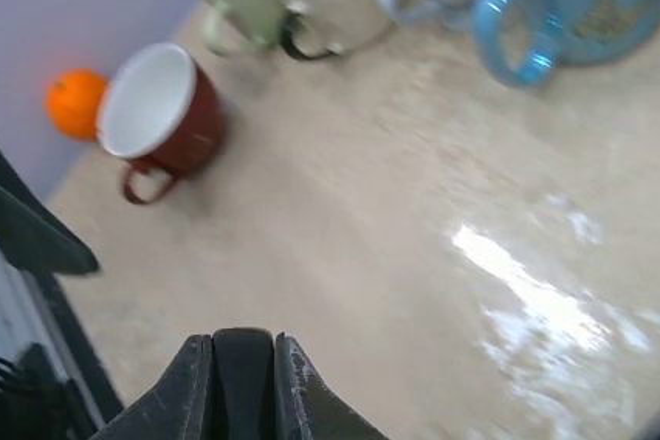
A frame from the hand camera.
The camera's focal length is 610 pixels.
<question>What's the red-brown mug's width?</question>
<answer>It measures about 10.9 cm.</answer>
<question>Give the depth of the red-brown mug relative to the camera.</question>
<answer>Somewhere near 50.8 cm.</answer>
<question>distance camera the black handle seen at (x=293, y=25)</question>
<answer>46.5 cm, roughly.</answer>
